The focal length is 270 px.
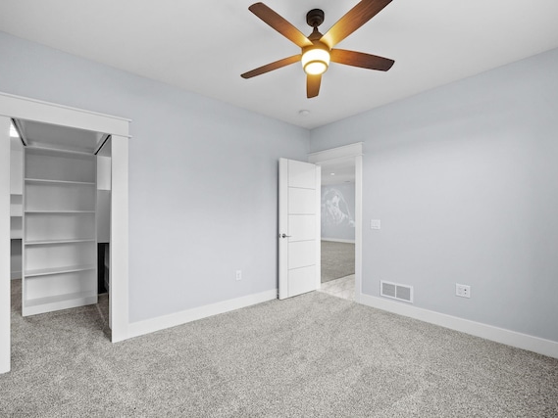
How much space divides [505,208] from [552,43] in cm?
138

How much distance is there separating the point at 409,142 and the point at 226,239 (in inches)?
98.0

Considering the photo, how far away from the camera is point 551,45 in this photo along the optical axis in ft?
7.40

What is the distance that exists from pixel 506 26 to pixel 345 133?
2.05 m

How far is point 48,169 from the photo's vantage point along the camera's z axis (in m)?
3.63

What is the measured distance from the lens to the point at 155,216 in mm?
2823

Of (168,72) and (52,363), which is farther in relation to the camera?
(168,72)

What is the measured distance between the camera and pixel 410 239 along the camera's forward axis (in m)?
3.22

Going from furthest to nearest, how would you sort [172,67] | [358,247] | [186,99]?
[358,247] → [186,99] → [172,67]

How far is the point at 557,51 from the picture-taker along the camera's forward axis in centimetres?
229

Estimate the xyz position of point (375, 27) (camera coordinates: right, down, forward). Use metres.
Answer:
(0.71, -1.34, 2.03)

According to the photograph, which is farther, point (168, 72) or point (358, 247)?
point (358, 247)

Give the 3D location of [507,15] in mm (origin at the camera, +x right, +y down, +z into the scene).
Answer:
(1583, -1346, 1895)

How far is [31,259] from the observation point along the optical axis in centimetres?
343

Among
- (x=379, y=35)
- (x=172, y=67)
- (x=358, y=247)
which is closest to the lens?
(x=379, y=35)

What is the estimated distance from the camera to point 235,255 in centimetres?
347

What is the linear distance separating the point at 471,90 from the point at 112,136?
3.53 m

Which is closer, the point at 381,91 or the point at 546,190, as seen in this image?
the point at 546,190

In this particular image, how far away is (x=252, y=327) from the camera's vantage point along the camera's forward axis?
2.88 meters

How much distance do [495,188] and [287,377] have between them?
253 centimetres

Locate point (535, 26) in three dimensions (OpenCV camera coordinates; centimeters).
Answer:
(190, -135, 202)

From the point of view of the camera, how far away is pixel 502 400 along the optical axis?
69.0 inches

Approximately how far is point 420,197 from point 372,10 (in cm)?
224
